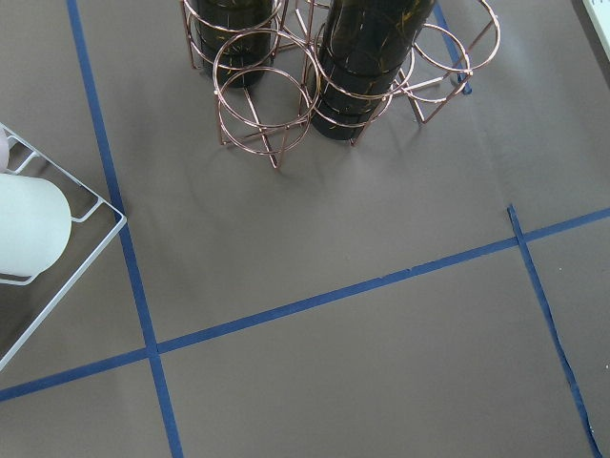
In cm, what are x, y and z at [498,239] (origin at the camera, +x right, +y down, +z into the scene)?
(21.1, 0.9, 48.5)

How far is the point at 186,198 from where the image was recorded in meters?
0.444

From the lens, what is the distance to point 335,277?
45.1 centimetres

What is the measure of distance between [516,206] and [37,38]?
53.8cm

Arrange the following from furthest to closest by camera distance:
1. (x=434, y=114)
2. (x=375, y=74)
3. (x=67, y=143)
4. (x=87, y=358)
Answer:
(x=434, y=114) → (x=67, y=143) → (x=87, y=358) → (x=375, y=74)

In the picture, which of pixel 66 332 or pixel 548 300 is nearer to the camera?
pixel 66 332

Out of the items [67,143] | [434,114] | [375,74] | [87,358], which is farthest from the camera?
[434,114]

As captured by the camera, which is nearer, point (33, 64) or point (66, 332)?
point (66, 332)

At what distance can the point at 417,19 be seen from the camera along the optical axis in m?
0.304

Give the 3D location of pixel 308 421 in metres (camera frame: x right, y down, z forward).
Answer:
(0.003, 0.181, 0.423)

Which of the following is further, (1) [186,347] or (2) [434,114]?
(2) [434,114]

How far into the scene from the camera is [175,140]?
453mm

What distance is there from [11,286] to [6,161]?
0.422 feet

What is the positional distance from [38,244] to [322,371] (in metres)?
0.270

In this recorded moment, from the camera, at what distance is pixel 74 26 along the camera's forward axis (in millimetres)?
459

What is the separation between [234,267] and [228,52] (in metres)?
0.203

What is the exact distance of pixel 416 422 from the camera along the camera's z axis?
1.435 ft

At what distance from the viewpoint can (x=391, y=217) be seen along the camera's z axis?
47.2 centimetres

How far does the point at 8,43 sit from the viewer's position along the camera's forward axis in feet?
1.461

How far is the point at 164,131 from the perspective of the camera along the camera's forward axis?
0.453m

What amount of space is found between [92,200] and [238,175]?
0.143 meters

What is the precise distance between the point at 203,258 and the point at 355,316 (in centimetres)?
16.2

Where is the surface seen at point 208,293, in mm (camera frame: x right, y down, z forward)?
(-94, 60, 431)
